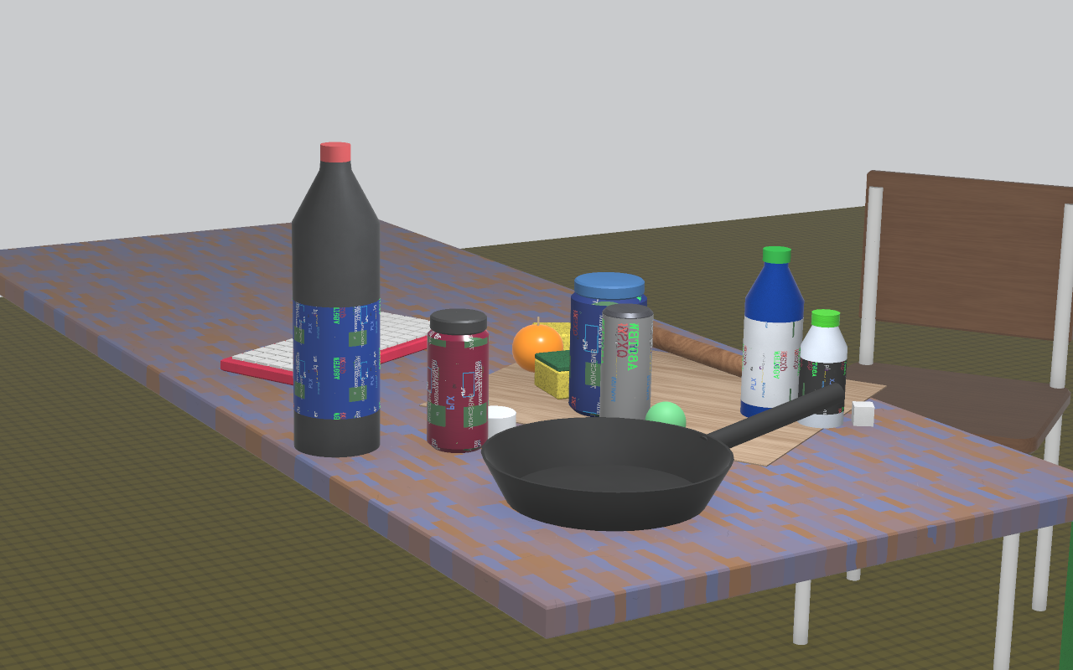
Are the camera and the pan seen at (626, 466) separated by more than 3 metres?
No
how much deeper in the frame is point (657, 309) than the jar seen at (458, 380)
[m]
4.51
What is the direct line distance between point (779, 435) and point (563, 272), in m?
4.93
